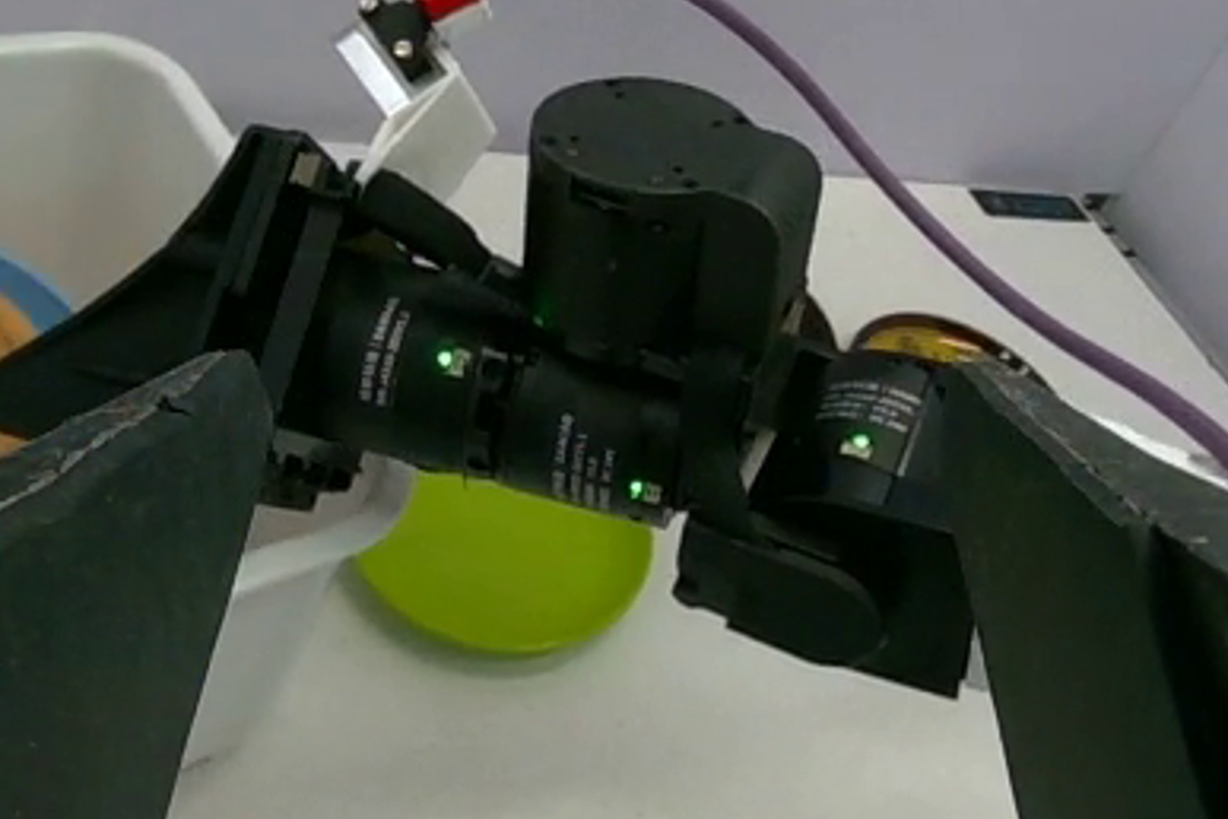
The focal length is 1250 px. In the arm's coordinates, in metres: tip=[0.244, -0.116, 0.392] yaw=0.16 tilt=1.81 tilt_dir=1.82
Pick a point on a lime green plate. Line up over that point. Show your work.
Lime green plate: at (499, 569)
Spot straight below the gripper: below the image
Gap right in the image ≈ 0.054 m
Gap up in the image ≈ 0.266 m
Image right, in the arm's axes = (cos(yaw), sin(yaw)) = (cos(0.16), sin(0.16)) = (0.987, 0.159)
Image up, in the arm's axes = (-sin(yaw), cos(yaw)) = (-0.159, 0.987)
Move = gap right × image right + gap up × image up = 0.054 × (0.987, 0.159) + 0.266 × (-0.159, 0.987) = (0.011, 0.271) m
New position = tip + move = (0.244, -0.116) + (0.011, 0.271) = (0.255, 0.155) m
Distance to move = √(0.011² + 0.271²) = 0.271 m
Lined up before the move (within 0.02 m)? 0.271 ≥ 0.02, so no
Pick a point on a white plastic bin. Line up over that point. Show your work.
White plastic bin: at (65, 153)
Spot straight below the gripper: below the image
Gap right in the image ≈ -0.172 m
Gap up in the image ≈ 0.332 m
Image right, in the arm's axes = (cos(yaw), sin(yaw)) = (cos(0.16), sin(0.16)) = (0.987, 0.159)
Image up, in the arm's axes = (-sin(yaw), cos(yaw)) = (-0.159, 0.987)
Move = gap right × image right + gap up × image up = -0.172 × (0.987, 0.159) + 0.332 × (-0.159, 0.987) = (-0.223, 0.300) m
New position = tip + move = (0.244, -0.116) + (-0.223, 0.300) = (0.021, 0.184) m
Distance to move = √((-0.223)² + 0.300²) = 0.374 m
Lined up before the move (within 0.02 m)? 0.374 ≥ 0.02, so no
